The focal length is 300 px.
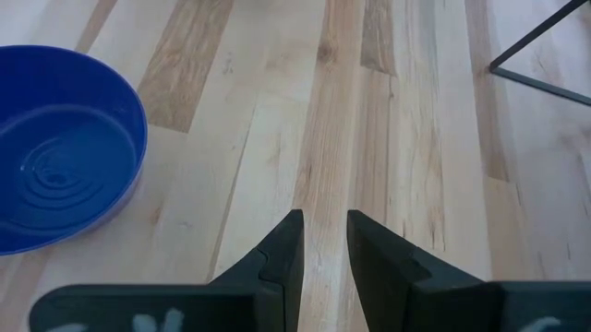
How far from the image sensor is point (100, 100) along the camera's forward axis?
19.8cm

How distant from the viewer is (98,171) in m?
0.195

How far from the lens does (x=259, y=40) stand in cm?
26.8

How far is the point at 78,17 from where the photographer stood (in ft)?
0.764

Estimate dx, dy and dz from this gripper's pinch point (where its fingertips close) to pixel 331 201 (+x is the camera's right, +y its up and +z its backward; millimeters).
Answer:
(16, -7, -119)

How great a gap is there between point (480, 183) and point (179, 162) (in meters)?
0.258

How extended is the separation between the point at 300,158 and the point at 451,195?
0.446ft

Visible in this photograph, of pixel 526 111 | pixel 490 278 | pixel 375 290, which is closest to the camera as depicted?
pixel 375 290

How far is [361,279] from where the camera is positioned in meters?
0.088

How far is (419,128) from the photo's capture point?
0.276 meters

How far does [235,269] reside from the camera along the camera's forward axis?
64 mm

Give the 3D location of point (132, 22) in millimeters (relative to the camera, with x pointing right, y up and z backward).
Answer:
(-134, 119, -243)

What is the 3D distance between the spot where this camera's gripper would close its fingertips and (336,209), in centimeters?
12.0

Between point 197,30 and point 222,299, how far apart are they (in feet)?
0.880

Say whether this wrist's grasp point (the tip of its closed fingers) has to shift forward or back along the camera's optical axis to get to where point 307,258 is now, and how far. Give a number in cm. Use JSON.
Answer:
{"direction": "forward", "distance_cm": 9.9}

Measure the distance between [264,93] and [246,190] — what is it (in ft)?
0.280

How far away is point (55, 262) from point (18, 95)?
10.7 cm

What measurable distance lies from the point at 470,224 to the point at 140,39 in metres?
0.313

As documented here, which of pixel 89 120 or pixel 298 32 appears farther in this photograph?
pixel 298 32

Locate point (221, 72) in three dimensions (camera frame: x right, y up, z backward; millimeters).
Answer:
(-62, 79, -246)

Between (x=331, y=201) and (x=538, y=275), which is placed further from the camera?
(x=538, y=275)

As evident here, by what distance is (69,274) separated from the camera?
172 millimetres

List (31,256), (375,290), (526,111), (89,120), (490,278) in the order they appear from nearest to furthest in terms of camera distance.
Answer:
(375,290) → (31,256) → (89,120) → (490,278) → (526,111)

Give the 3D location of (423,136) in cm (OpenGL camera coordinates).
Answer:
(11.7, 2.9, -27.5)

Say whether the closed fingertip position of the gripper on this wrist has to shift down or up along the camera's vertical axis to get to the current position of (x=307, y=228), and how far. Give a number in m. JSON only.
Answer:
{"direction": "down", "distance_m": 0.025}

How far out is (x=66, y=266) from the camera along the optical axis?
17.3cm

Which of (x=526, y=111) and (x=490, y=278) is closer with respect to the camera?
(x=490, y=278)
